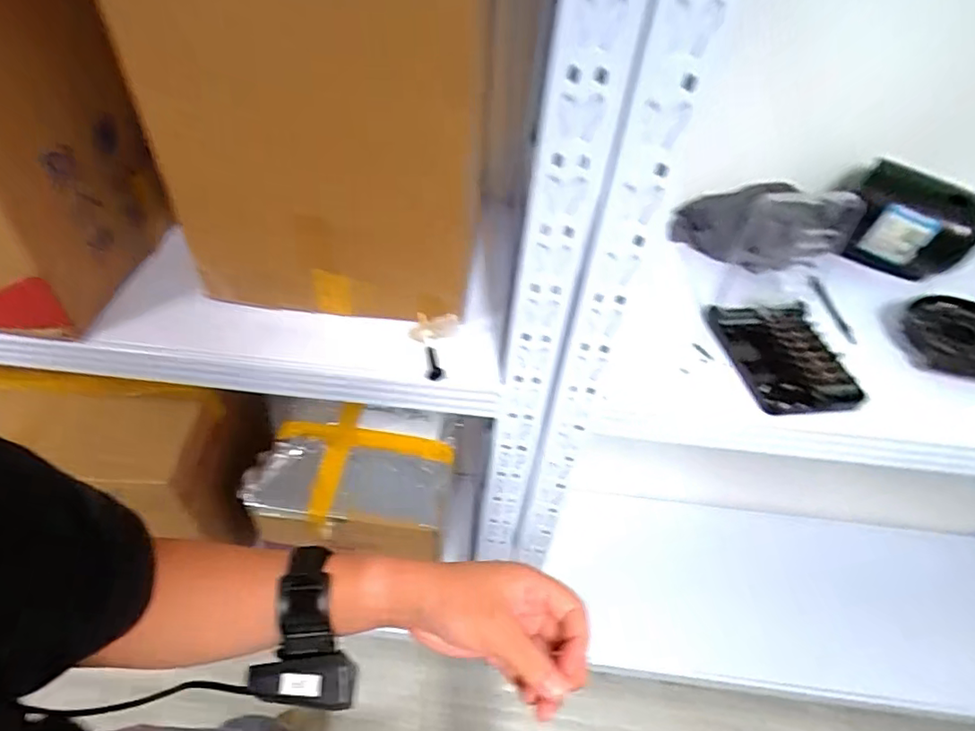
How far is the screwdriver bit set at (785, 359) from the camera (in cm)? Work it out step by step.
Endpoints: (704, 310), (865, 398)
True size ~ 20.8 cm
Apparent size = sqrt((865 - 704)**2 + (398 - 310)**2) = 183 px
Focal length ~ 560 px
Distance = focal length * true size / apparent size = 560 * 20.8 / 183 = 63.7 cm
